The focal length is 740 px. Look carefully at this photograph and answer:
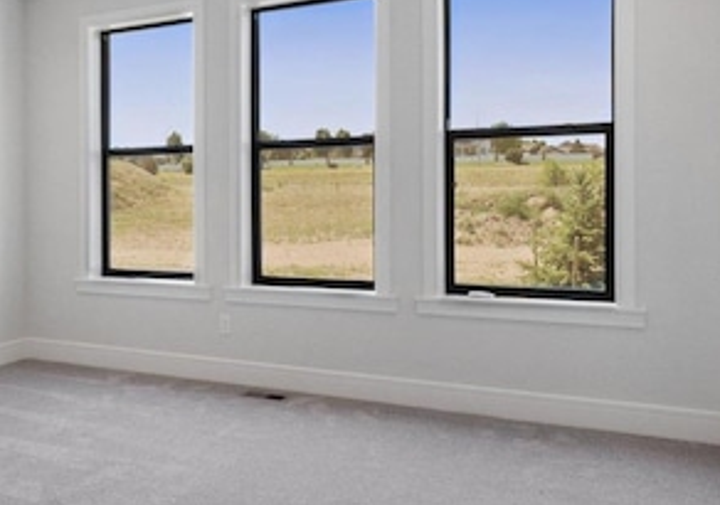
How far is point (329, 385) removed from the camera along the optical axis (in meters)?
4.43

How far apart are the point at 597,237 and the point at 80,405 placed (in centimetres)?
294

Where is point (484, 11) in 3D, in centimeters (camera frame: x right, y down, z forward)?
(66, -134, 421)

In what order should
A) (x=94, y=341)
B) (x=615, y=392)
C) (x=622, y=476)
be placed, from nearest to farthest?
1. (x=622, y=476)
2. (x=615, y=392)
3. (x=94, y=341)

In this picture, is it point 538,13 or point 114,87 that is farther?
point 114,87

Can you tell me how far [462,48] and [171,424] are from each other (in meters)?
2.60

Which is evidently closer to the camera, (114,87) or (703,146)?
(703,146)

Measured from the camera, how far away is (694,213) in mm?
3787

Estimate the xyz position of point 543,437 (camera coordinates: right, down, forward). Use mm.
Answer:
(847, 884, 3808)

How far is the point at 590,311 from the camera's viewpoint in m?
3.96

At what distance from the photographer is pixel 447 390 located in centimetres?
420

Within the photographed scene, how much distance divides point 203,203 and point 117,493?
7.34 ft

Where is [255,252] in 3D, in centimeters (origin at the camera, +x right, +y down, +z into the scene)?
(-69, 0, 472)

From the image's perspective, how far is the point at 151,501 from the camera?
2821mm

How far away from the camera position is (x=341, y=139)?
4.48m

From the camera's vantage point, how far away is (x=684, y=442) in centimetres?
381

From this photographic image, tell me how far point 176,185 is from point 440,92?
1.91 meters

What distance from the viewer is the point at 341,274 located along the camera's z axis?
4549mm

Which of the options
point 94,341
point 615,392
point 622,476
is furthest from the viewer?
point 94,341

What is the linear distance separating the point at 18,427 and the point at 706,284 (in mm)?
3419

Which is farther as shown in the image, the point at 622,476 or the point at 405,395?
the point at 405,395

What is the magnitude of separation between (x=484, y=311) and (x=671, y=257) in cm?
91

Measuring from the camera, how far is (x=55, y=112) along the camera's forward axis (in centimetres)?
508
